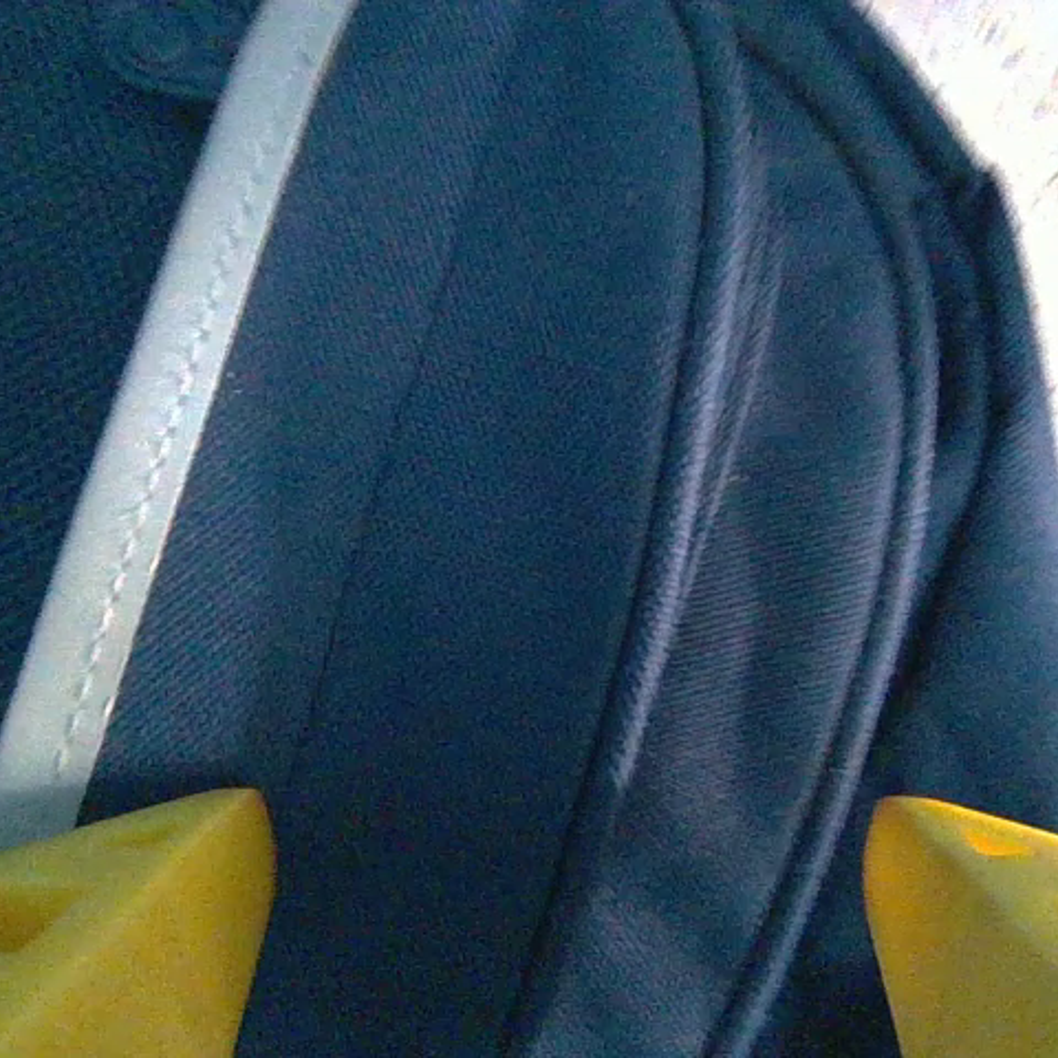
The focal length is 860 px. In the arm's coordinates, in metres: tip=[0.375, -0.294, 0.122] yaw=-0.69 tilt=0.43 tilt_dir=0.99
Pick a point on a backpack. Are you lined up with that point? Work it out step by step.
Backpack: at (558, 497)
Where the gripper would land: (569, 825)
Error right in the image ~ -0.001 m
Error up in the image ~ 0.038 m
Image right, in the arm's axes = (cos(yaw), sin(yaw)) = (cos(-0.69), sin(-0.69)) = (0.771, -0.637)
Image up, in the arm's axes = (-sin(yaw), cos(yaw)) = (0.637, 0.771)
Move = error right * image right + error up * image up = -0.001 * (0.771, -0.637) + 0.038 * (0.637, 0.771) = (0.023, 0.030) m
New position = tip + move = (0.375, -0.294) + (0.023, 0.030) = (0.398, -0.264) m
Length of the move = sqrt(0.023**2 + 0.030**2) = 0.038 m
Lined up (within 0.02 m)? 0.038 >= 0.02, so no
